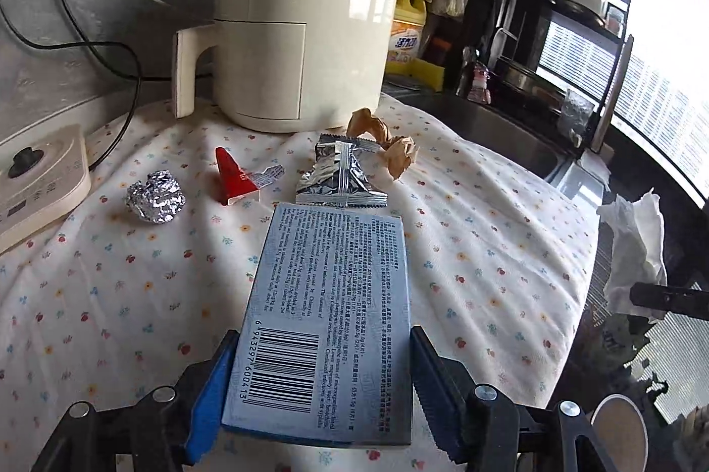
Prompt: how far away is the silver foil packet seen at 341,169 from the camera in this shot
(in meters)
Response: 0.252 meters or so.

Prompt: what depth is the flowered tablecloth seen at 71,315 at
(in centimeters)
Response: Roughly 15.8 centimeters.

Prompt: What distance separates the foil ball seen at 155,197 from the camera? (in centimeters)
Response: The depth is 20.4 centimeters.

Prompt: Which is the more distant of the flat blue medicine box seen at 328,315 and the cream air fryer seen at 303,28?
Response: My answer is the cream air fryer.

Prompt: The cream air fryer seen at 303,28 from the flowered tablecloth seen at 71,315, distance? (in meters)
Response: 0.316 meters or so.

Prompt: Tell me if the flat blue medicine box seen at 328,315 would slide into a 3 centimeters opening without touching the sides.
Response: No.

